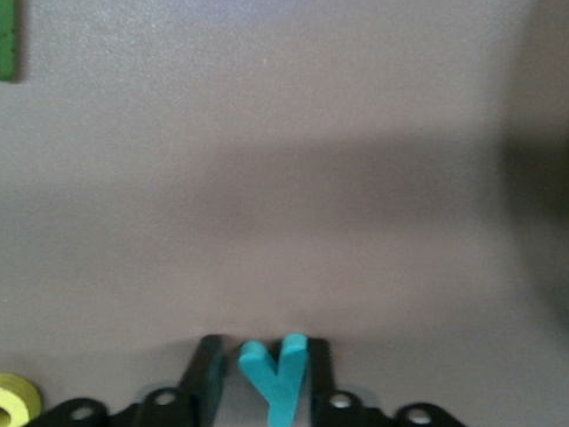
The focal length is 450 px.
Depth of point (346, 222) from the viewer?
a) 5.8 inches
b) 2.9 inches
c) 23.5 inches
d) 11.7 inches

a

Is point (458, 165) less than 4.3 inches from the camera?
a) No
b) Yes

a

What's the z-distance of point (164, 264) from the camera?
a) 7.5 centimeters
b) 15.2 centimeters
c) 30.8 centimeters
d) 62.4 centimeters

b

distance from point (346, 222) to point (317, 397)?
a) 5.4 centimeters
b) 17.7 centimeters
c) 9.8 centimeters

a

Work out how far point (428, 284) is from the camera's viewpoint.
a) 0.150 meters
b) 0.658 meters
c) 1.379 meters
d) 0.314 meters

a

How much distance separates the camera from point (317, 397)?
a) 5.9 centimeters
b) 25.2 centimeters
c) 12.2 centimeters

c

